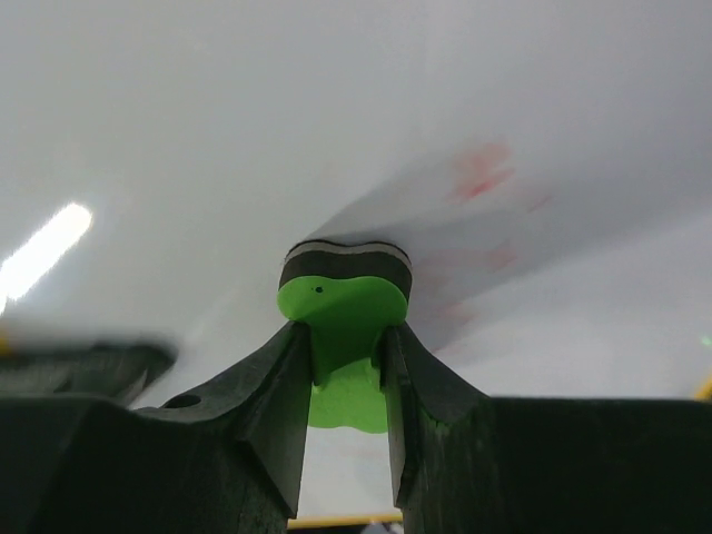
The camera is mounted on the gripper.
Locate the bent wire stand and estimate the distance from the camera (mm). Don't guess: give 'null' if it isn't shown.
null
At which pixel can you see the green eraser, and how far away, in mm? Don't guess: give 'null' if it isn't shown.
(343, 306), 121 mm
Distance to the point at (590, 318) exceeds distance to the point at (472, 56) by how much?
58 mm.
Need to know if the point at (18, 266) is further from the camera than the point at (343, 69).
Yep.
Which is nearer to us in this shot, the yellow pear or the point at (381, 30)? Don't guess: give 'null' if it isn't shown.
null
